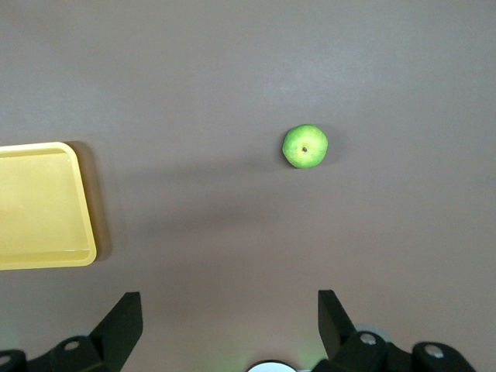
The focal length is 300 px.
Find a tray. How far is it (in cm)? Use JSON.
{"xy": [46, 262], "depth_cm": 63.8}
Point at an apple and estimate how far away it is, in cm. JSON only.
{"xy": [304, 146], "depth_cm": 50.8}
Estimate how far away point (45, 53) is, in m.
0.57
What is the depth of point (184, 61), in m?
0.55
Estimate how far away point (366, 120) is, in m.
0.55
